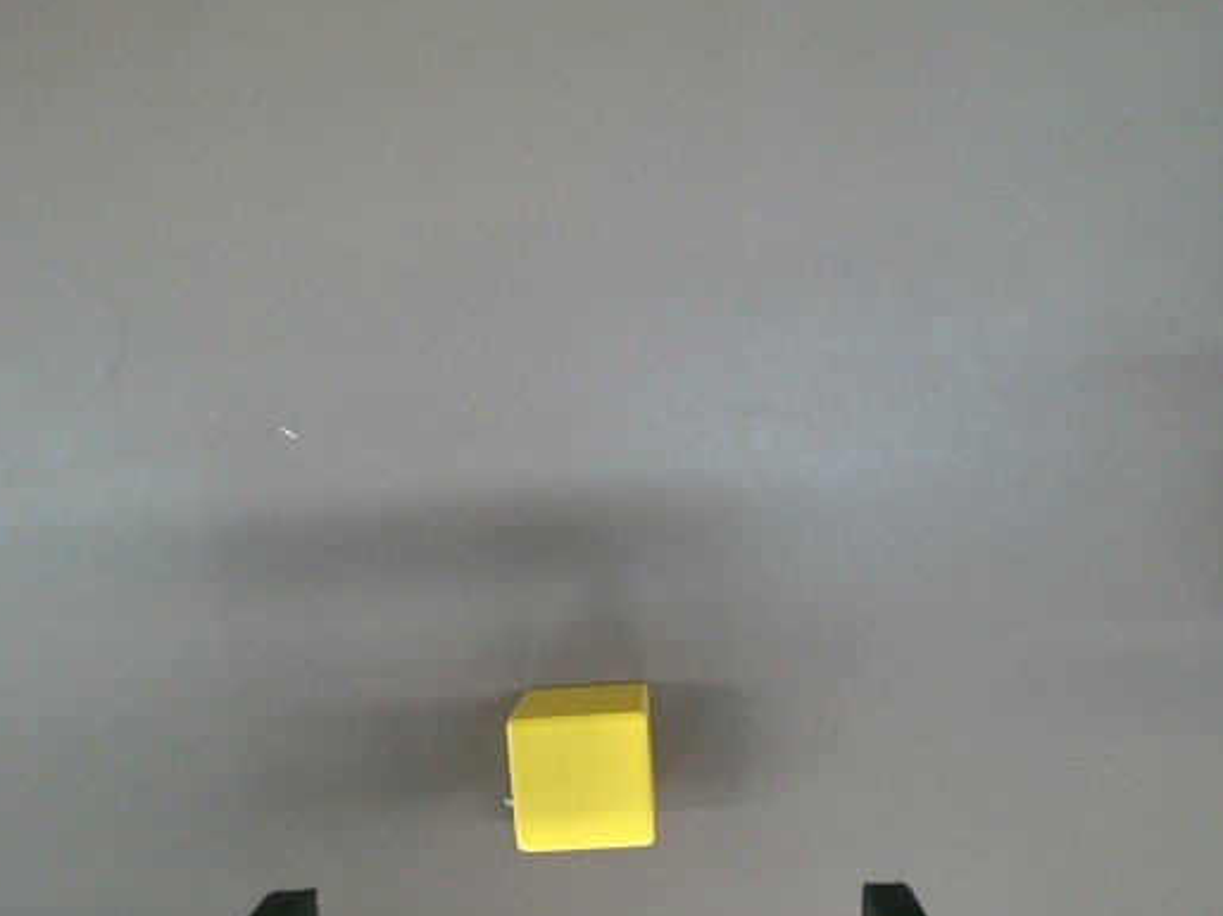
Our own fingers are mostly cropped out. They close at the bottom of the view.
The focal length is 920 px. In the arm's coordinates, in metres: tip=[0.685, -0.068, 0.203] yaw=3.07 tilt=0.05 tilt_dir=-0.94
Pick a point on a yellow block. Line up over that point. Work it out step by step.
Yellow block: pixel (581, 741)
Going straight down, the gripper lands at: (634, 699)
Offset right in the picture ≈ -0.018 m
Offset up in the picture ≈ -0.012 m
Picture right, in the arm's axes = (cos(yaw), sin(yaw)) = (cos(3.07), sin(3.07)) = (-0.997, 0.072)
Picture up, in the arm's axes = (-sin(yaw), cos(yaw)) = (-0.072, -0.997)
Move = offset right * picture right + offset up * picture up = -0.018 * (-0.997, 0.072) + (-0.012) * (-0.072, -0.997) = (0.019, 0.011) m
Goal = tip + move = (0.685, -0.068) + (0.019, 0.011) = (0.704, -0.057) m
Length of the move = sqrt(0.019^2 + 0.011^2) = 0.022 m
Lined up to begin with (within 0.02 m)? 0.022 >= 0.02, so no
